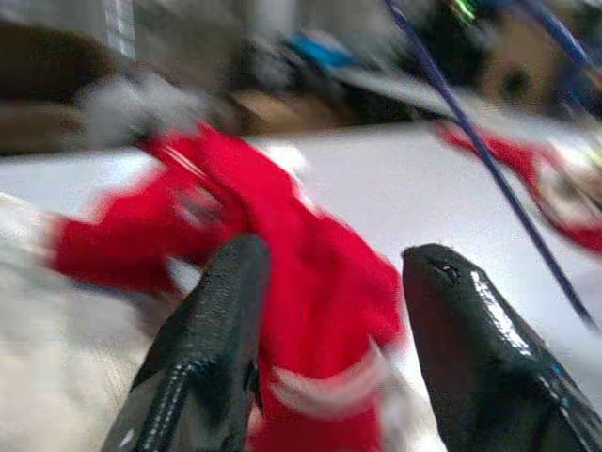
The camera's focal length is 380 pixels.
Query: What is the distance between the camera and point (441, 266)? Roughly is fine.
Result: 80 millimeters
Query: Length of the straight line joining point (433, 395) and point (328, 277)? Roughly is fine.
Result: 150 millimeters
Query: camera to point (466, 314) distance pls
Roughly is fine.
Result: 67 millimeters
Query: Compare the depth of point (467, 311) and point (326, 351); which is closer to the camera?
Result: point (467, 311)
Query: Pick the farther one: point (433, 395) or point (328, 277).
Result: point (328, 277)
